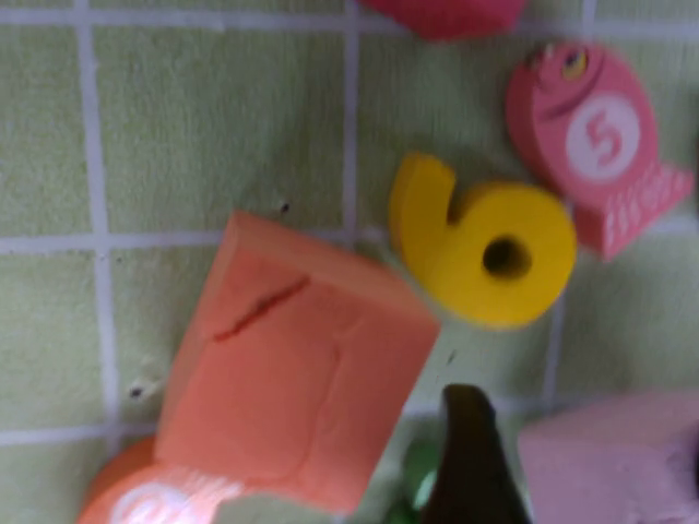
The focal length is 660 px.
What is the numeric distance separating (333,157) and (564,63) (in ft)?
0.164

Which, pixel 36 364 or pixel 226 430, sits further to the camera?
pixel 36 364

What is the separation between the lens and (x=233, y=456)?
105mm

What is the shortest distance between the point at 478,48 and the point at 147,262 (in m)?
0.082

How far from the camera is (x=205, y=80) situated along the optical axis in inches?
5.16

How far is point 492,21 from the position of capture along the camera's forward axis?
11.8 cm

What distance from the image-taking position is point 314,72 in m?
0.135

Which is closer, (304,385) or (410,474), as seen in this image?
(304,385)

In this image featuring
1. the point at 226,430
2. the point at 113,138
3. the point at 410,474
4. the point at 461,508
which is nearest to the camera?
the point at 461,508

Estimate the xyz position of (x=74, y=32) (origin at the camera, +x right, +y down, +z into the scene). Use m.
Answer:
(-0.052, -0.044, 0.125)

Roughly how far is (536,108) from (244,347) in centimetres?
7.7

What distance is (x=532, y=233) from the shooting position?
0.138m

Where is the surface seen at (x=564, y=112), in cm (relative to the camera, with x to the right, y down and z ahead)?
(4.3, -3.1, 13.5)

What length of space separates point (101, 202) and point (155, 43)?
0.107 ft

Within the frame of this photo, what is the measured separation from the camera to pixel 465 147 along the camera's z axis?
14.4 centimetres

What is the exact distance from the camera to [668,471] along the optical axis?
0.122 meters

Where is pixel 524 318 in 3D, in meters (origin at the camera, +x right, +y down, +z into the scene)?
(0.037, 0.011, 0.143)

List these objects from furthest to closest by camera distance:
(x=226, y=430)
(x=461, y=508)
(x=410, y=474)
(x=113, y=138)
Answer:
1. (x=410, y=474)
2. (x=113, y=138)
3. (x=226, y=430)
4. (x=461, y=508)

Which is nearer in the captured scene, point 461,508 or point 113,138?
point 461,508

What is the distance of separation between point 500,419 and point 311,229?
0.066 metres

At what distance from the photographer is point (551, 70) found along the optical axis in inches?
5.30

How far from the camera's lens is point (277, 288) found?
102mm
